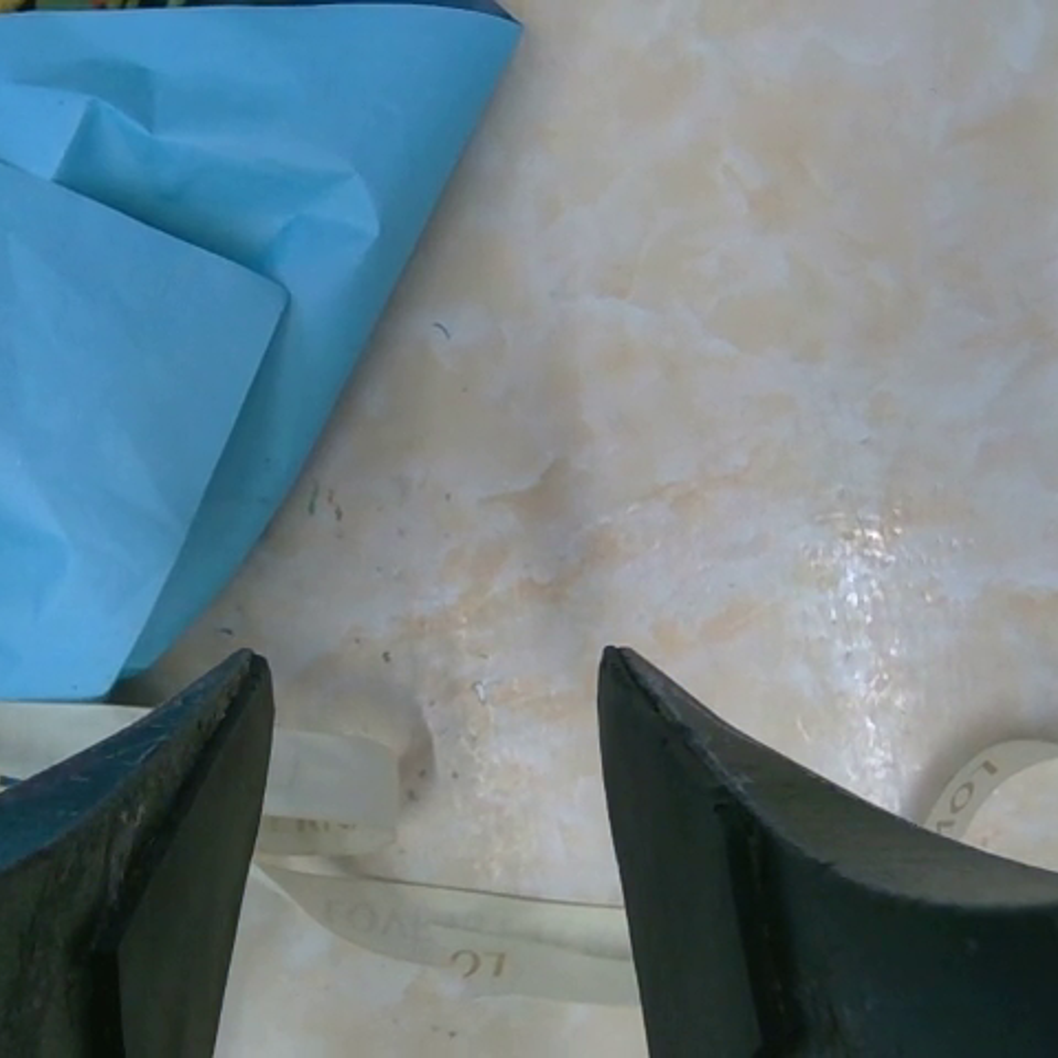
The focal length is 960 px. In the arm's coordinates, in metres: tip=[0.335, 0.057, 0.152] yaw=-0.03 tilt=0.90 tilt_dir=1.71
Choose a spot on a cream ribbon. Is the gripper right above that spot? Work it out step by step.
Cream ribbon: pixel (519, 946)
Spot straight below the gripper: (538, 612)
Offset right in the picture: about -0.006 m
Offset up in the picture: about -0.102 m
Picture right, in the arm's axes = (cos(yaw), sin(yaw)) = (cos(-0.03), sin(-0.03)) = (1.000, -0.030)
Picture up, in the arm's axes = (-sin(yaw), cos(yaw)) = (0.030, 1.000)
Move = offset right * picture right + offset up * picture up = -0.006 * (1.000, -0.030) + (-0.102) * (0.030, 1.000) = (-0.009, -0.102) m
Goal = tip + move = (0.335, 0.057) + (-0.009, -0.102) = (0.326, -0.045) m
Distance to move = sqrt((-0.009)^2 + (-0.102)^2) = 0.102 m
Lined up (within 0.02 m)? 0.102 >= 0.02, so no
